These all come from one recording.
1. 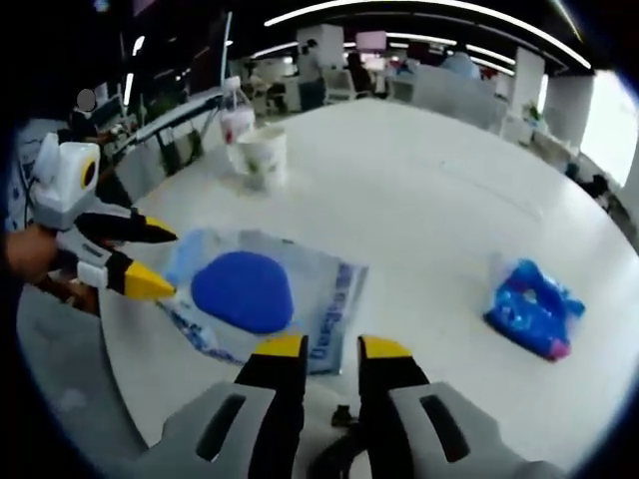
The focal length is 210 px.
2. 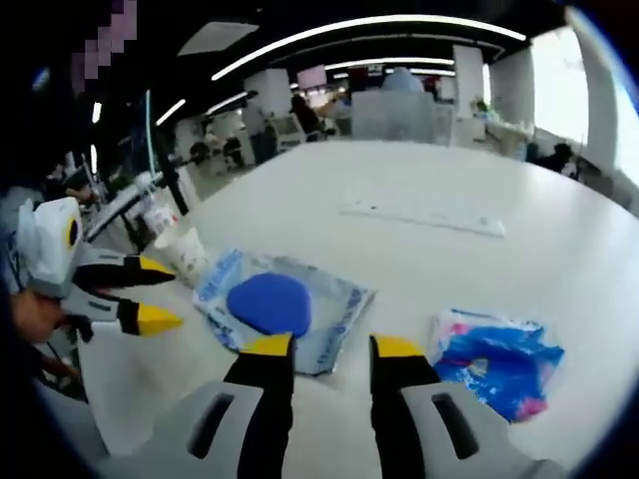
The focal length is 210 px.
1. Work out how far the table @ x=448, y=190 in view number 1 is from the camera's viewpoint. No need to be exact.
Approximately 0.29 m.
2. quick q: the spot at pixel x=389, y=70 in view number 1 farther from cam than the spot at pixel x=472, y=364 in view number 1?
Yes.
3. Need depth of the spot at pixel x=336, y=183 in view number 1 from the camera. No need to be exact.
Approximately 0.30 m.
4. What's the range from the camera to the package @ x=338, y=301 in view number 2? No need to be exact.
Approximately 0.21 m.
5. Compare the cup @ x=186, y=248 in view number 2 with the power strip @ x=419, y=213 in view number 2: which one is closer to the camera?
The cup.
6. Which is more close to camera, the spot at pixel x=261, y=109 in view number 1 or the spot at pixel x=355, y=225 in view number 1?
The spot at pixel x=355, y=225 in view number 1.
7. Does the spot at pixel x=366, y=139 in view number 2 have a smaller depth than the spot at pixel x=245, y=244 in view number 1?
No.
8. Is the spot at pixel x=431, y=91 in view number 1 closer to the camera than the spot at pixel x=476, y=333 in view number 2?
No.
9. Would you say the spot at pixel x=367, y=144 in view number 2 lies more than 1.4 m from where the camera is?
No.
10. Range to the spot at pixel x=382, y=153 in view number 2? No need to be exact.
Approximately 0.65 m.
